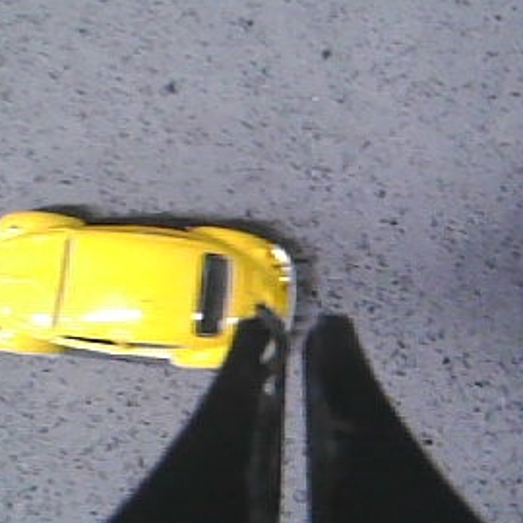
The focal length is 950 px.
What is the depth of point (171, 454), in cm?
8.4
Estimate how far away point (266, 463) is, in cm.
8.2
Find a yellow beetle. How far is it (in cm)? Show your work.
Position in the image: (136, 291)
Opposite edges: (127, 356), (139, 224)
Apparent span = √((139 - 127)² + (356 - 224)²) = 133 px
True span ≈ 4.4 cm
Depth = focal length · true span / apparent span = 950 · 4.4 / 133 = 31.4 cm
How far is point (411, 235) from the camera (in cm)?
33.3
